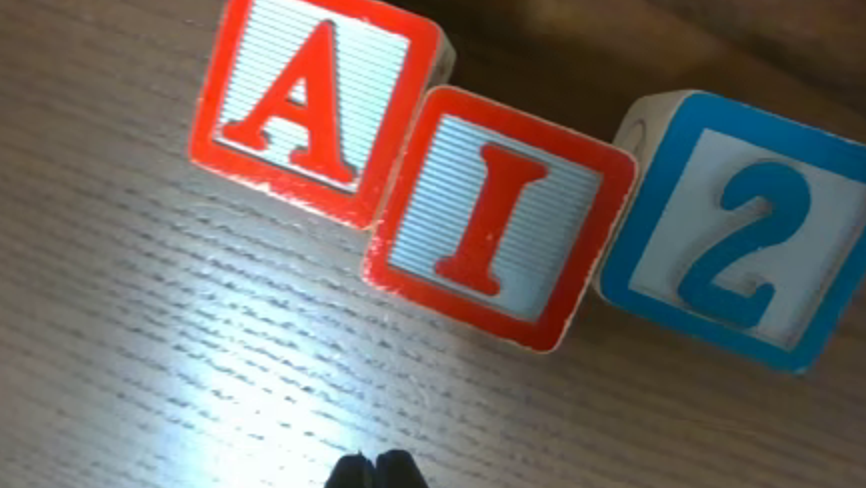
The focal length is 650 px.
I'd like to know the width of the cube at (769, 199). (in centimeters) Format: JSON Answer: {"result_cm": 3.0}
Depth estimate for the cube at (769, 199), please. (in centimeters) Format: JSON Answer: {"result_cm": 8.1}
